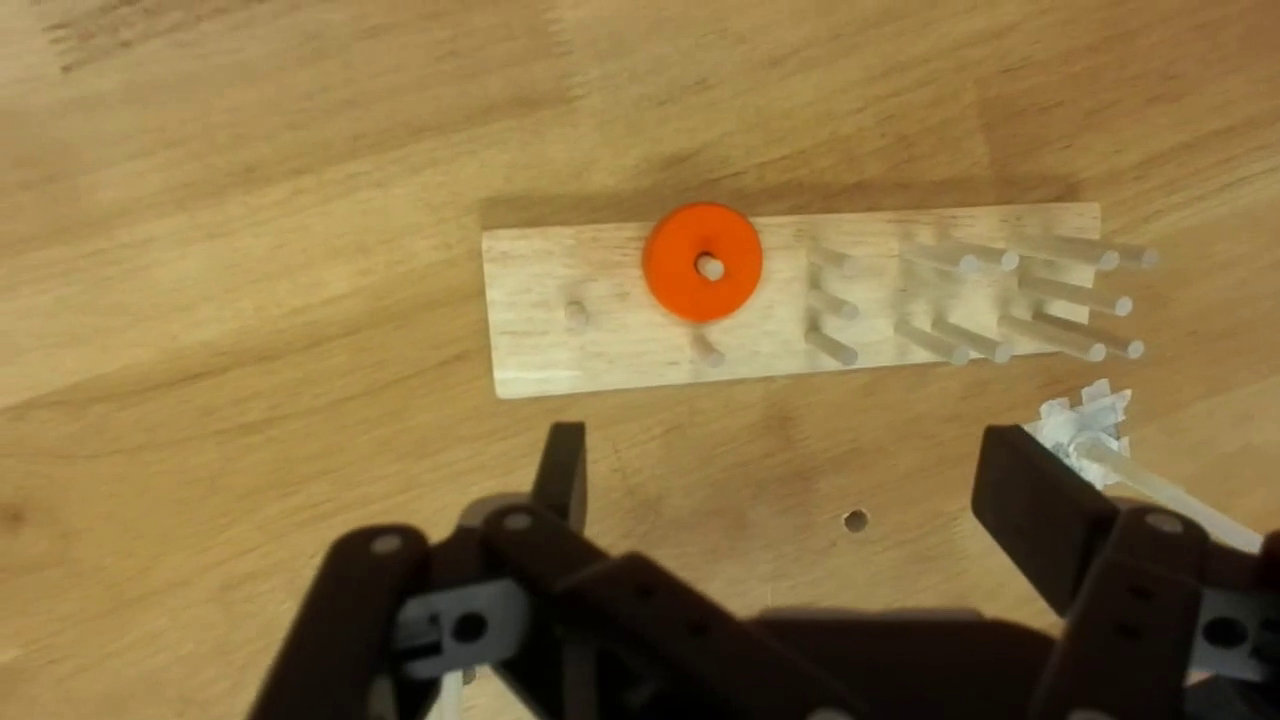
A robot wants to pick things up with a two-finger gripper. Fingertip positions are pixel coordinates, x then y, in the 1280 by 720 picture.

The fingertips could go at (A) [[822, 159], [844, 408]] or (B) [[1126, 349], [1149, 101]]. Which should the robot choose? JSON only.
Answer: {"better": "A", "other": "misses"}

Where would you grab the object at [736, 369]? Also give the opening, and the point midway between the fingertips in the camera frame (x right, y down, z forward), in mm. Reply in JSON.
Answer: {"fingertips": [[806, 398], [817, 180]], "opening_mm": 76, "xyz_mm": [58, -25, 255]}

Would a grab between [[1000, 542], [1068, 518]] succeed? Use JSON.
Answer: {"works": false, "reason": "misses"}

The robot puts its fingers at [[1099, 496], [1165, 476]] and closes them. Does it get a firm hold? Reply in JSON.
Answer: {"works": true}

